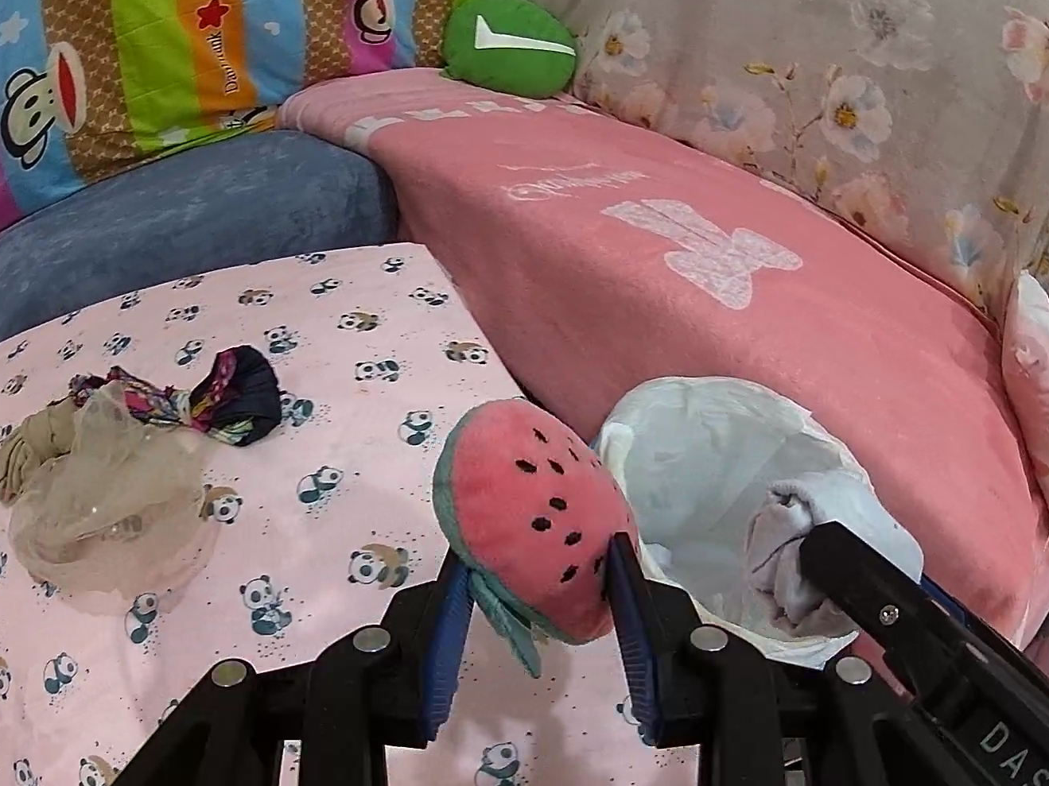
Please tell me how long the pink watermelon plush is. Tell me briefly. Answer: Somewhere around 6.5 cm.
Say which is more distant from the camera: the blue cushion or the pink blanket at (609, 256). Tell me briefly. Answer: Farther: the blue cushion
